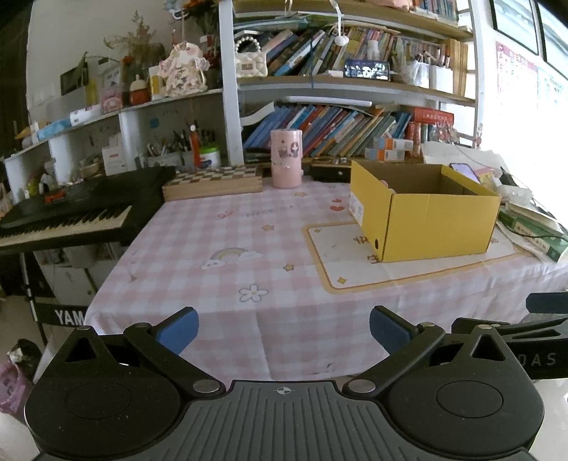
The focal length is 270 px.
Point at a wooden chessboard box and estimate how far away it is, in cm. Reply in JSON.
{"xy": [213, 183], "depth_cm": 69.2}
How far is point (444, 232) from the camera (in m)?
0.382
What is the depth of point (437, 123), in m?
0.854
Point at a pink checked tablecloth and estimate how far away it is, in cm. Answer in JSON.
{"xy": [227, 248], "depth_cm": 46.7}
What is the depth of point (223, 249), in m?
0.464
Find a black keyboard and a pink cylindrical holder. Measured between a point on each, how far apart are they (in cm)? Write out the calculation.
Black keyboard: at (67, 216), depth ≈ 63.5 cm
Pink cylindrical holder: at (286, 158), depth ≈ 69.1 cm
Gap in the image plane ≈ 71.5 cm
Depth gap = 69.1 - 63.5 = 5.6 cm
Straight-line distance = √(gap in the image plane² + depth gap²) = √(71.5² + 5.6²) = 71.7 cm
